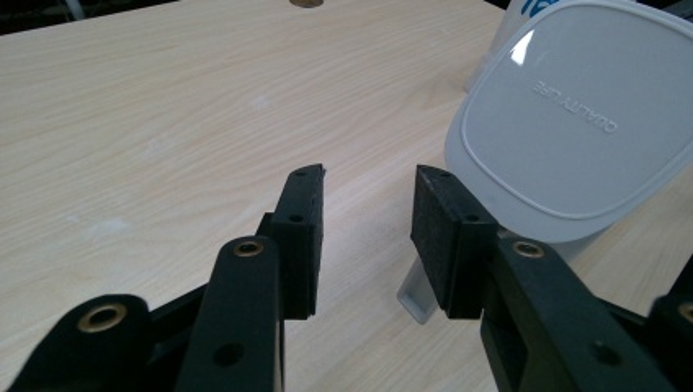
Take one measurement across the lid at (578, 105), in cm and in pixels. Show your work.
Real size ≈ 8.9 cm
Edges: (512, 37), (658, 187)
Apparent size = √((658 − 512)² + (187 − 37)²) = 209 px
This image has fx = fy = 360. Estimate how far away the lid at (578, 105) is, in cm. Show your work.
Depth = focal length × real size ÷ apparent size = 360 × 8.9 ÷ 209 = 15.3 cm
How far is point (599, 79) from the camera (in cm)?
14.9
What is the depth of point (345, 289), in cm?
22.6
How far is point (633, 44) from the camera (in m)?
0.145
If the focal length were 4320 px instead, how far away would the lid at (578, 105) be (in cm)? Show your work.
Depth = focal length × real size ÷ apparent size = 4320 × 8.9 ÷ 209 = 184.0 cm
